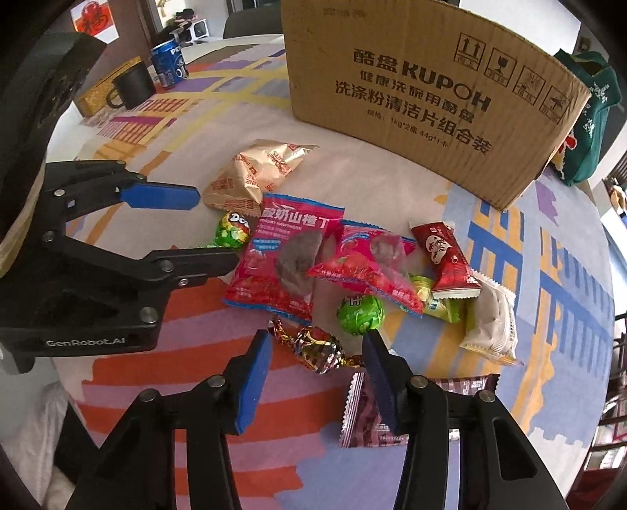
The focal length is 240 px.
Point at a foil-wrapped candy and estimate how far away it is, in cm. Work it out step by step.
Position in the image: (316, 347)
Opposite edges: (302, 362), (325, 331)
Apparent span = sqrt((325 - 302)**2 + (362 - 331)**2) = 39 px
Actual span ~ 2.0 cm
Depth = focal length * actual span / apparent span = 240 * 2.0 / 39 = 12.3 cm
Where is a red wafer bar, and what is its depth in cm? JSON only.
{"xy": [458, 282], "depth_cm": 12.2}
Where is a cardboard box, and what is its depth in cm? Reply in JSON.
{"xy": [425, 80], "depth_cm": 11.3}
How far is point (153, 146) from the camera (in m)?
0.225
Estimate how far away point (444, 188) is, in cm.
17.7
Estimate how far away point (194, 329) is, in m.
0.139
